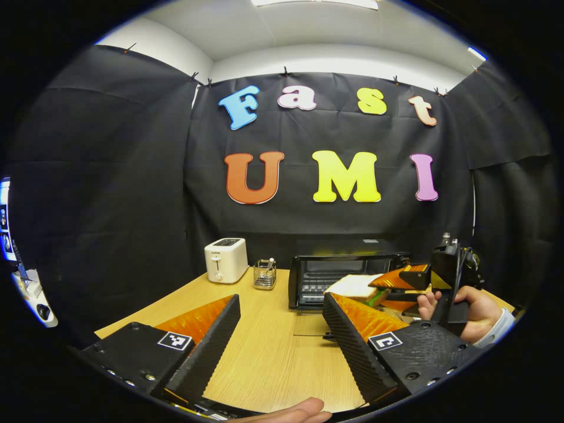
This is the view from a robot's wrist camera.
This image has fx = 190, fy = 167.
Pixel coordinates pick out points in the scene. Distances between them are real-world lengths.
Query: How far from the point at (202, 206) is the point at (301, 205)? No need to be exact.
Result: Around 53 centimetres.
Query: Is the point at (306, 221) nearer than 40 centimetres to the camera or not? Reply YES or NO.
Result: NO.
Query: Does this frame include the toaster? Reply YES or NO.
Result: YES.
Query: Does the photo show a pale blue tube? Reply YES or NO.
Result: NO.
